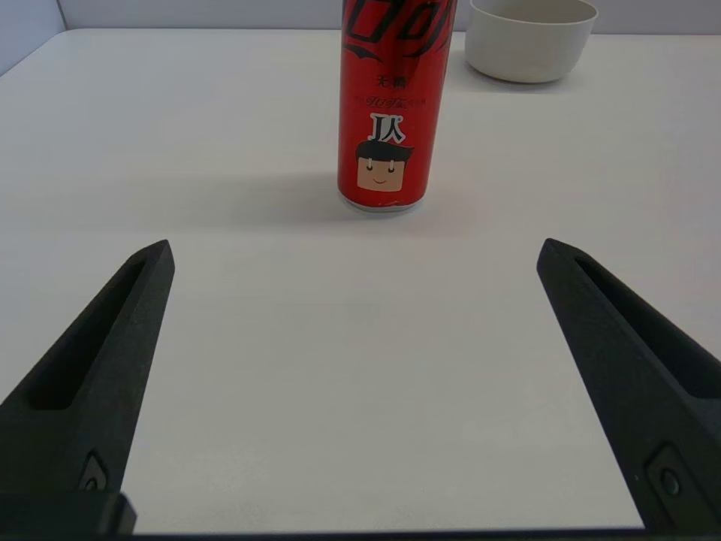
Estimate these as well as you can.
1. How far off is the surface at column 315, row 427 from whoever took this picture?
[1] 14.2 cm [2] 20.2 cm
[2]
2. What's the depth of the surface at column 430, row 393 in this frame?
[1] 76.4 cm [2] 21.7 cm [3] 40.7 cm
[2]
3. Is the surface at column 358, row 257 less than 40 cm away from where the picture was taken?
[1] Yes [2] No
[1]
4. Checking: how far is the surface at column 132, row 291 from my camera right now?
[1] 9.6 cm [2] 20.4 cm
[1]
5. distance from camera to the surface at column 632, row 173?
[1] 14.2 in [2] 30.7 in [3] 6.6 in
[1]
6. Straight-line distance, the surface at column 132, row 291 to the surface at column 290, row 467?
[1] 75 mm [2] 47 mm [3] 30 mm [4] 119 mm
[4]
